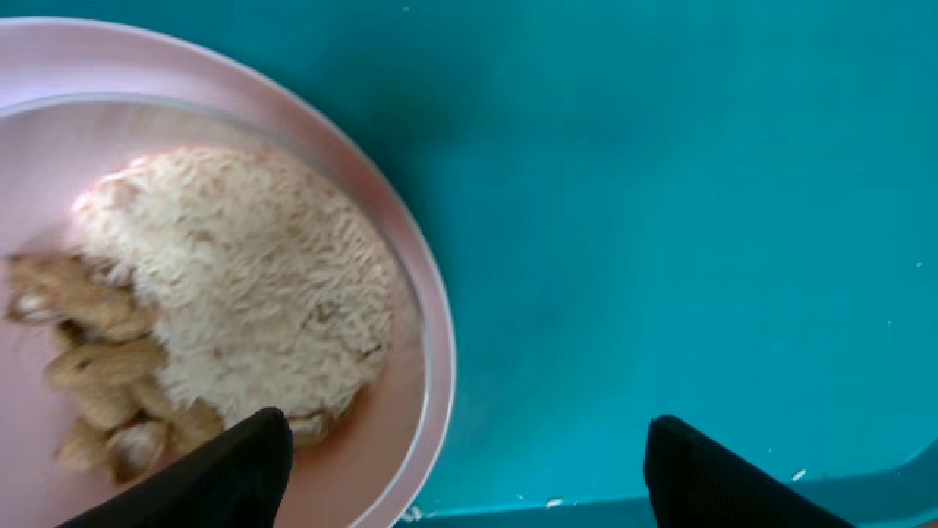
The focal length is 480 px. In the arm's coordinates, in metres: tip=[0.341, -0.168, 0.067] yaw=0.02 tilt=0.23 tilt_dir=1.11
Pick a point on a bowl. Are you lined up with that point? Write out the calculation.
Bowl: pixel (74, 137)
Spot straight below the gripper: (449, 336)
Offset right in the image ≈ -0.099 m
Offset up in the image ≈ 0.057 m
Image right, in the arm's axes = (cos(yaw), sin(yaw)) = (cos(0.02), sin(0.02)) = (1.000, 0.020)
Image up, in the arm's axes = (-sin(yaw), cos(yaw)) = (-0.020, 1.000)
Move = offset right · image right + offset up · image up = -0.099 · (1.000, 0.020) + 0.057 · (-0.020, 1.000) = (-0.100, 0.055) m
New position = tip + move = (0.341, -0.168) + (-0.100, 0.055) = (0.241, -0.113) m
Length of the move = √((-0.100)² + 0.055²) = 0.114 m
Lined up (within 0.02 m)? 0.114 ≥ 0.02, so no
